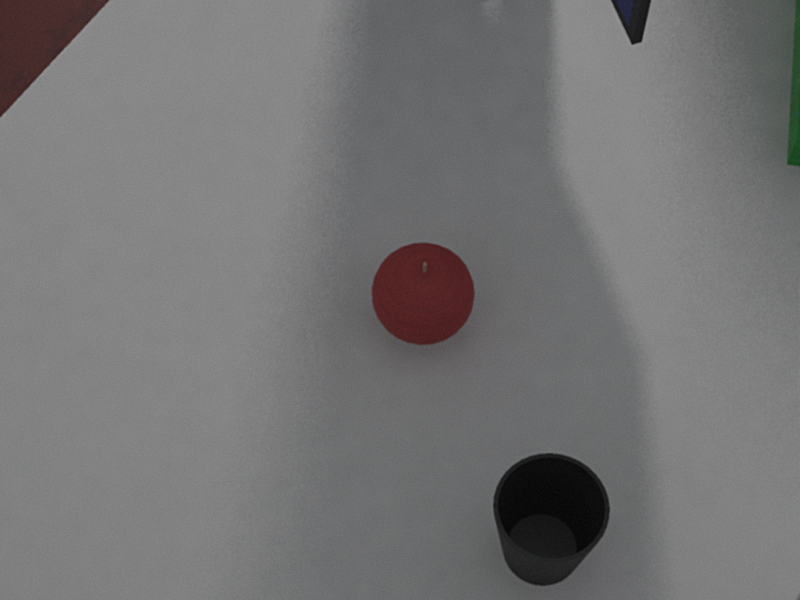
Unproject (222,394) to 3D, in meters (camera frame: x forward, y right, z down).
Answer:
(1.352, -0.127, 0.068)

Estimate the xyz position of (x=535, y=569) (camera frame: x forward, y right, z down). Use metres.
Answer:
(1.242, 0.089, 0.177)

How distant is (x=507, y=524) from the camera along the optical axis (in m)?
1.287

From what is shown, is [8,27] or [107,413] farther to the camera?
[8,27]

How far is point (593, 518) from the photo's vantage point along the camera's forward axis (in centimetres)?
125.9

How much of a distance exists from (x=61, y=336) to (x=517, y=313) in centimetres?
33.3

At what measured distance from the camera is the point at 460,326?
4.409 feet

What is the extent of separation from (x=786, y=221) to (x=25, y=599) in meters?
0.623

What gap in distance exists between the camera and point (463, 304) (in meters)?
1.332

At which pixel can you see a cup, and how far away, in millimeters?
(549,516), 1308 millimeters

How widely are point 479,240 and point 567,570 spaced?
0.923 feet

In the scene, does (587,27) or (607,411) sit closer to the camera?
(607,411)

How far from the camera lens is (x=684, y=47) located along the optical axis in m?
1.499

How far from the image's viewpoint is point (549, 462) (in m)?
1.254

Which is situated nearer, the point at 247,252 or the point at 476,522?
the point at 476,522

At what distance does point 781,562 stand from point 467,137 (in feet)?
1.323

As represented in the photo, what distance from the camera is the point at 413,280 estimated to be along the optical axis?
132.1 centimetres

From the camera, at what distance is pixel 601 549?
130.2cm
